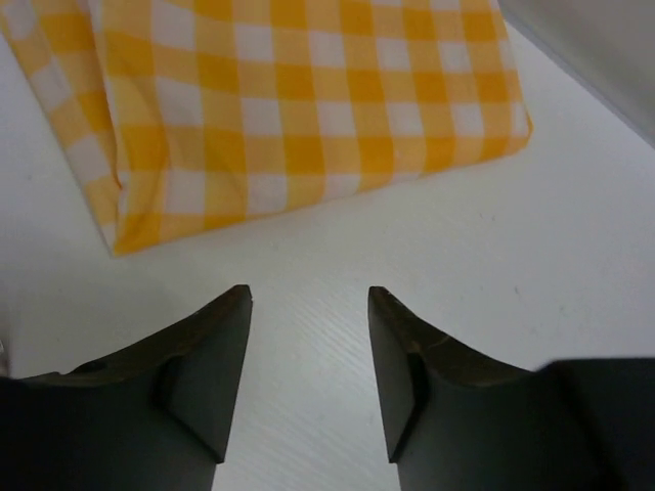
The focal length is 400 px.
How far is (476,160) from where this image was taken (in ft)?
1.000

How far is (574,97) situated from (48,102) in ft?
1.376

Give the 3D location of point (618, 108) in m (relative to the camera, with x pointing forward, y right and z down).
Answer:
(0.376, 0.274, -0.135)

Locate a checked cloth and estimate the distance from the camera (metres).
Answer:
(307, 102), 0.263 metres

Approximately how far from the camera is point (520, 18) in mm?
365

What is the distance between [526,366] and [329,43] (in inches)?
10.92

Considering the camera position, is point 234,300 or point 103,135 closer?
point 234,300

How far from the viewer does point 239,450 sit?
0.791 ft

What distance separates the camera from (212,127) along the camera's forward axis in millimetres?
238

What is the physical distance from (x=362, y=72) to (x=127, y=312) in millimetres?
221

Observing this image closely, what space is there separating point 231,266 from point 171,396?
0.187 metres

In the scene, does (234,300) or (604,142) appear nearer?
(234,300)

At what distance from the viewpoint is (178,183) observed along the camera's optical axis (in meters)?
0.234

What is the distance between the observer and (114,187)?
0.236m

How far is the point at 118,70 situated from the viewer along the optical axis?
221 millimetres

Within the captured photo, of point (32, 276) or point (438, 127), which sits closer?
point (32, 276)

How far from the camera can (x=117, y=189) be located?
0.235m

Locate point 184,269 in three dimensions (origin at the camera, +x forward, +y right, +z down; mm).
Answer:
(251, -92, 11)
